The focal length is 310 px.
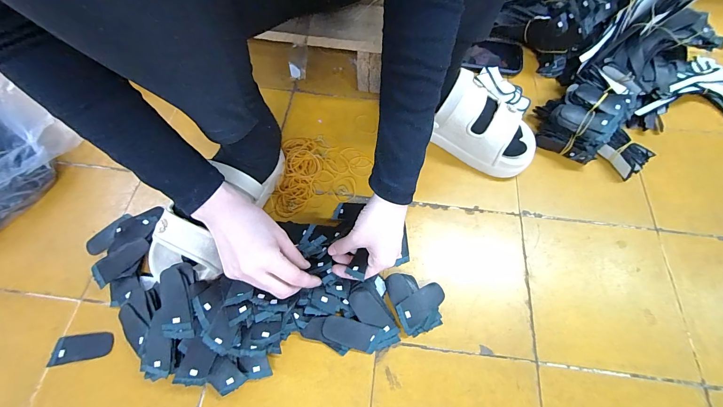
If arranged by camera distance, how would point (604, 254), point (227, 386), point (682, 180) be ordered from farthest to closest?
point (682, 180), point (604, 254), point (227, 386)

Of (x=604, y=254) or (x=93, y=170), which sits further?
(x=93, y=170)

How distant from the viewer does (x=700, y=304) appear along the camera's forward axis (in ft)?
1.323

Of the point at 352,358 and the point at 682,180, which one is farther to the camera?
the point at 682,180

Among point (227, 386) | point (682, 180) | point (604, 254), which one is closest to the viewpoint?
point (227, 386)

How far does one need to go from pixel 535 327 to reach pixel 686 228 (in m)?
0.284

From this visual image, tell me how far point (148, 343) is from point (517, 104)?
647 mm

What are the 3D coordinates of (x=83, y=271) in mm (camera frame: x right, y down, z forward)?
(-392, 96, 434)

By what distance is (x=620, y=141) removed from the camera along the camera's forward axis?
0.477 metres

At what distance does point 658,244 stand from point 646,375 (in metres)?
0.186

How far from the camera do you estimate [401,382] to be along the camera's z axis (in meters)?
0.373

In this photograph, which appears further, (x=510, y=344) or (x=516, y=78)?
(x=516, y=78)

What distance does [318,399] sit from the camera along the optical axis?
0.369 m

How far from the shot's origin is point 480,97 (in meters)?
0.457

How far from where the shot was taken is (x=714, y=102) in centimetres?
54.1

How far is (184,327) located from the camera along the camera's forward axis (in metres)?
0.358

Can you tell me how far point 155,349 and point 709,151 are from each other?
87.9 centimetres

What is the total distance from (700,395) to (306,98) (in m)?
0.686

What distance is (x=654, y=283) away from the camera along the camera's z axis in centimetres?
41.7

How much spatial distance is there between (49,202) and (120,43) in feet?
1.412

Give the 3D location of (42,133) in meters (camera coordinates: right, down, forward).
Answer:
(-0.497, -0.109, 0.479)

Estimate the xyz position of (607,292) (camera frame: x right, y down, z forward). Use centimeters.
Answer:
(33.2, 12.0, 41.5)

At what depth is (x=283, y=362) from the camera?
381 mm
